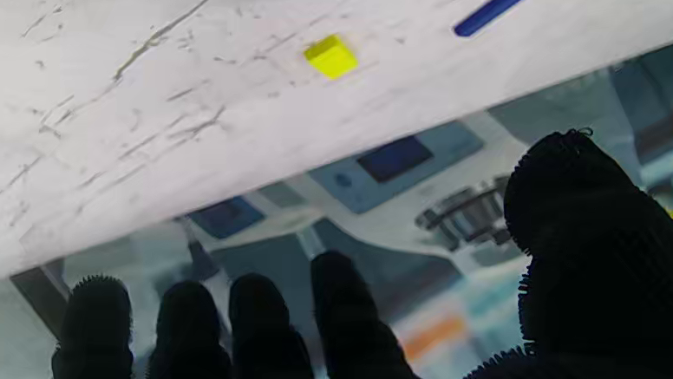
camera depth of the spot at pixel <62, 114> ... 19.3 centimetres
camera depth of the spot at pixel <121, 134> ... 23.2 centimetres
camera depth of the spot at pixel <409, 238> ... 74.7 centimetres
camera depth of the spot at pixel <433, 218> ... 76.7 centimetres
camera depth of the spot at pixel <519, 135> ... 86.0 centimetres
